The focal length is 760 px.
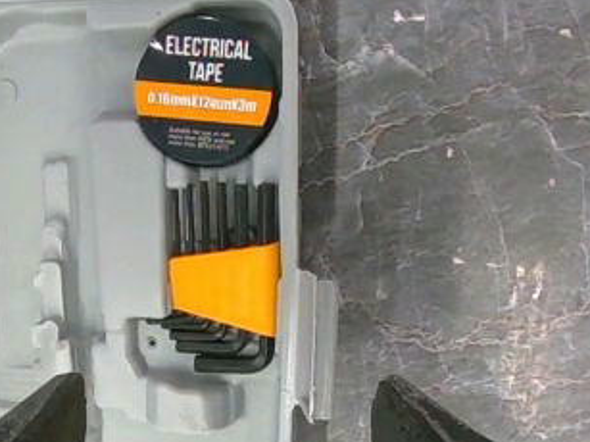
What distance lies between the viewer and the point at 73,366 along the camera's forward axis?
244 millimetres

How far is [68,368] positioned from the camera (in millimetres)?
243

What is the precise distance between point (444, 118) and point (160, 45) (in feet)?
0.29

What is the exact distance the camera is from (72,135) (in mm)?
249

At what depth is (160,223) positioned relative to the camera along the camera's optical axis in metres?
0.23

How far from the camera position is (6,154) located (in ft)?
0.84

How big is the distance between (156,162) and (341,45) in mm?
66

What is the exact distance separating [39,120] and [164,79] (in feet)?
0.17

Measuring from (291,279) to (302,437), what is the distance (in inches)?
2.49

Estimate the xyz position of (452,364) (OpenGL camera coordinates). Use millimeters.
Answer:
(50, -46, -240)

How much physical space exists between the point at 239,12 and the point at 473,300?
0.11 metres

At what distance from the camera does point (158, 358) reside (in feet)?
0.79

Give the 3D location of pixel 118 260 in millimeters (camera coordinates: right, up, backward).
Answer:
(-56, -13, -236)

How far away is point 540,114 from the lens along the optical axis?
230mm

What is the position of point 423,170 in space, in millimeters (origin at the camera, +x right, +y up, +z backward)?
(39, 15, -236)

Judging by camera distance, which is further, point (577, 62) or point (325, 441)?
point (325, 441)

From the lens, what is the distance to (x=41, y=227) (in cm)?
25.4

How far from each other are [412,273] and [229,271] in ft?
0.19

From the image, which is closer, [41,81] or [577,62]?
[577,62]

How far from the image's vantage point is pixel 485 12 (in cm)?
23.0
